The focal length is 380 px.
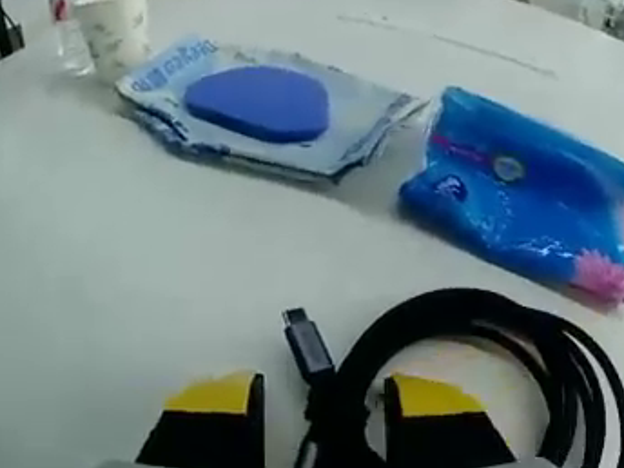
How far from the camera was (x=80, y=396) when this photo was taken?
11.4 cm

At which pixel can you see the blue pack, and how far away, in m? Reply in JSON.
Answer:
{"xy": [536, 193], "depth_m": 0.174}

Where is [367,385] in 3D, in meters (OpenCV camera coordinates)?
(0.018, 0.050, 0.119)

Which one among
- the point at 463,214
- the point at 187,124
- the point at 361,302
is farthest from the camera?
the point at 187,124

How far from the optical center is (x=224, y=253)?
16.5 centimetres

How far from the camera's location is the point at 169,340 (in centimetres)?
13.4

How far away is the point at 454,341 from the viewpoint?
0.443 ft

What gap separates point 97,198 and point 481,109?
8.39 inches

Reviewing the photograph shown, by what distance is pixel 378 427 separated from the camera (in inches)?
4.47

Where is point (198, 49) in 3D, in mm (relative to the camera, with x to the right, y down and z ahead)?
(-97, -154, 288)

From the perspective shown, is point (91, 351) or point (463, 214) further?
point (463, 214)

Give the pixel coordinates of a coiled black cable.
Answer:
[463, 311]

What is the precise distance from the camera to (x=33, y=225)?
0.173 meters

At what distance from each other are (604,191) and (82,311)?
0.838ft

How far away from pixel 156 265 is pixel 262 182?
72mm

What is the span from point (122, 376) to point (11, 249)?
0.358ft

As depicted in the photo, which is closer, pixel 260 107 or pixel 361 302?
pixel 361 302

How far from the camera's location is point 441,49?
0.369 meters

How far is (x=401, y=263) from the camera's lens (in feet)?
0.531
